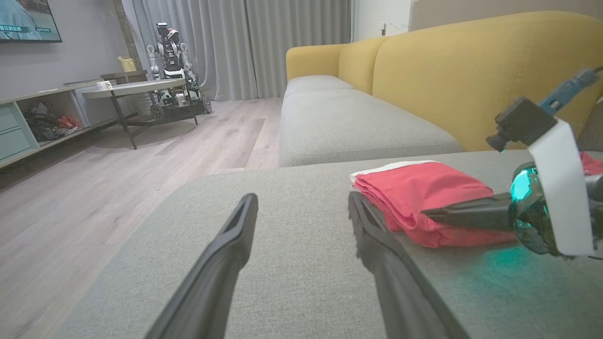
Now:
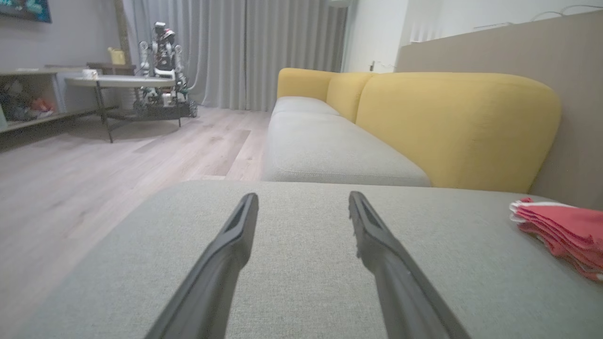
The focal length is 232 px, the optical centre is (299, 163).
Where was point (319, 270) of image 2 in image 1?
[341, 258]
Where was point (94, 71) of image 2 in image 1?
[108, 82]
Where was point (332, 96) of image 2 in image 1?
[344, 70]
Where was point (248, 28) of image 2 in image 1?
[249, 13]
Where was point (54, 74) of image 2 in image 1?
[73, 90]
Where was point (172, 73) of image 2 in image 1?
[182, 72]
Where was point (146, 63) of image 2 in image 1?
[155, 67]
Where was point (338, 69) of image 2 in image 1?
[348, 40]
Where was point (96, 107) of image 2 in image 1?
[117, 116]
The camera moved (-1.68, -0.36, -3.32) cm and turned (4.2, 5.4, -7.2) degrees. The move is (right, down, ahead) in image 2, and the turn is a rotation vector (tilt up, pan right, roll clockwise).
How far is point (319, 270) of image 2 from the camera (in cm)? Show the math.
Match in image 1: (341, 258)
Lens distortion: small
Without the rotation = (341, 258) rotated by (-4.2, -5.4, 7.2) degrees = (306, 281)
Shift in x = 306 - 319 = -13 px
Pixels from centre = 306 - 299 = 7 px
Depth = (focal length × move right - pixels from centre × move ahead) / shift = (232 × (-1.68) - 7 × (-3.32)) / (-13) = (-389.76 - (-23.24)) / (-13) = -366.52 / (-13) = 28.2 cm
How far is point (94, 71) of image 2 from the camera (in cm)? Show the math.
Match in image 1: (108, 82)
Lens distortion: too large to triangulate
Depth by eye ≈ 165.4 cm
